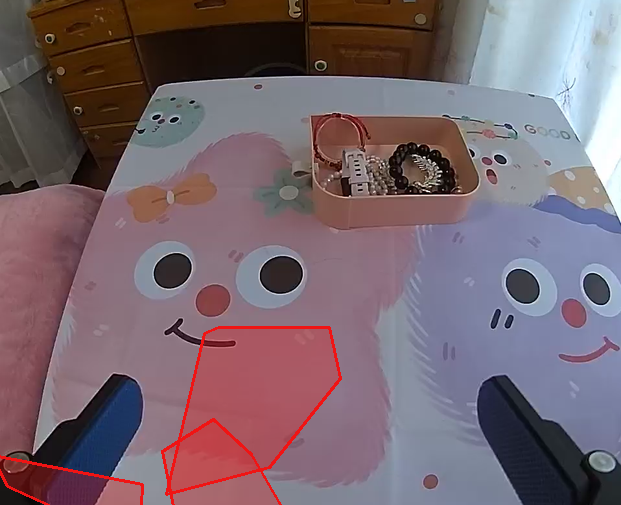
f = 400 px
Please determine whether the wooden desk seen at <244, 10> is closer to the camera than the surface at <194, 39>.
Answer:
yep
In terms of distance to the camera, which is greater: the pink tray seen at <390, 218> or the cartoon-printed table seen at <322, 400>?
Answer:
Farther: the pink tray
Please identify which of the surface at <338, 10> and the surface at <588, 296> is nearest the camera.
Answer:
The surface at <588, 296> is closest.
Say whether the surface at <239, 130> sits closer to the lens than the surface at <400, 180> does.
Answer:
nope
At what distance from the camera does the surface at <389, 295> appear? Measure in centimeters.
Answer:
It's roughly 37.0 cm from the lens.
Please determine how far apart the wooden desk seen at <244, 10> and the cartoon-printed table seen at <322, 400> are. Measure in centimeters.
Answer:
Estimated: 96.4 cm.
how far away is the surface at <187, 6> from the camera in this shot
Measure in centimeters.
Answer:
87.4 cm or so.
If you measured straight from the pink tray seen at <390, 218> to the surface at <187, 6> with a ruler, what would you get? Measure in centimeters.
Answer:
87.6 cm
